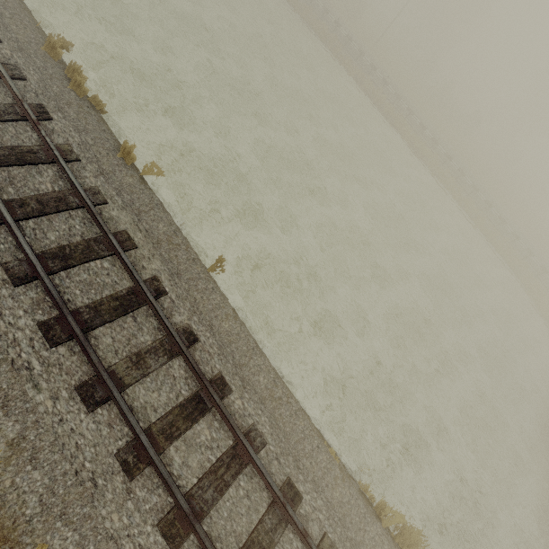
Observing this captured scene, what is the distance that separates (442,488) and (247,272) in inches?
404

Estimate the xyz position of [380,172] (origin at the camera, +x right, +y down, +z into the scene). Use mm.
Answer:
(7707, -7412, 21121)

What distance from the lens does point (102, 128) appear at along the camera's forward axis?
8784mm

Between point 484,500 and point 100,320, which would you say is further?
point 484,500

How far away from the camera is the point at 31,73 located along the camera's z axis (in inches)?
313

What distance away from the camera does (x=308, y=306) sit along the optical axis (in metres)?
11.2

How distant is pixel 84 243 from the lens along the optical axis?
21.3 ft

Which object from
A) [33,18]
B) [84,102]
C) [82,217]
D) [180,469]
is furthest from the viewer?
[33,18]

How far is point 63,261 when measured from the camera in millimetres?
6078

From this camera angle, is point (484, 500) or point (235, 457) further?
point (484, 500)

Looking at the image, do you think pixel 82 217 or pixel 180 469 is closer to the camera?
pixel 180 469

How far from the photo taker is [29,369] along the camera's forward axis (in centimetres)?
508

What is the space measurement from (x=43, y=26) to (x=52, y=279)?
11049 mm

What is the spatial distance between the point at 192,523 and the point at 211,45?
21637mm

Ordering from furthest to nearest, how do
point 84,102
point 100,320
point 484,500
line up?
point 484,500 > point 84,102 > point 100,320

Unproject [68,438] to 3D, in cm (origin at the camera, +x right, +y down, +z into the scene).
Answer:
(-359, 285, 494)

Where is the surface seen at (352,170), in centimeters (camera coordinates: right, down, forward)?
(509, -682, 1891)

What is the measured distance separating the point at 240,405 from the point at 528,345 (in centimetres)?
2277

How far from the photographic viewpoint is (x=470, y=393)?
45.3ft

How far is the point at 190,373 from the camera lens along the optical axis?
6462 mm

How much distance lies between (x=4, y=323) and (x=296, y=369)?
7486mm
